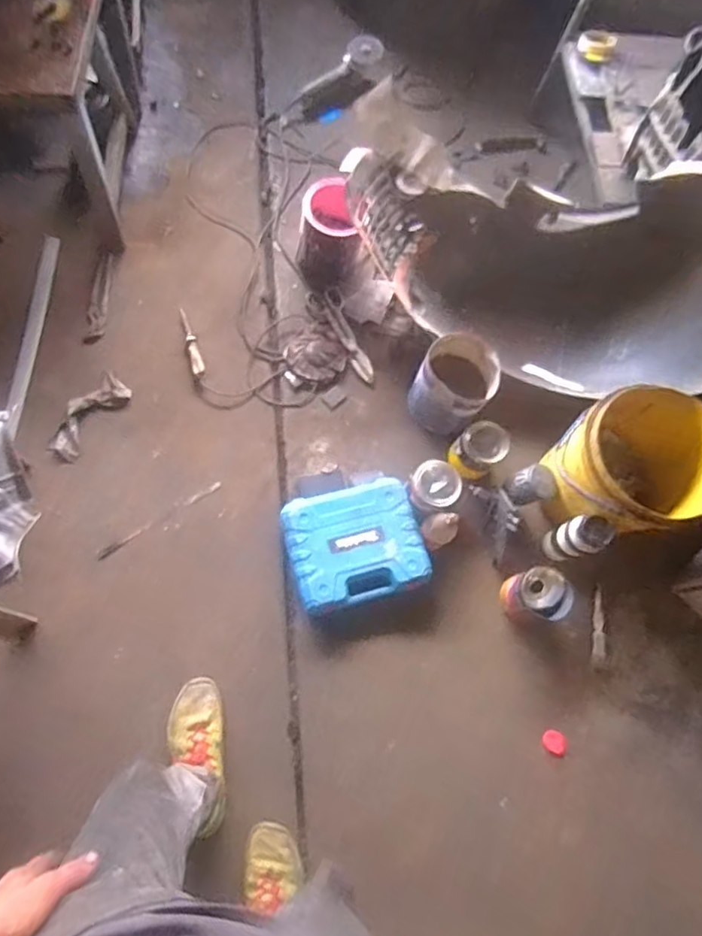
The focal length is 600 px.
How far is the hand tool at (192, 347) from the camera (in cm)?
144.3
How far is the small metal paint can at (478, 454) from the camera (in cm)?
135.6
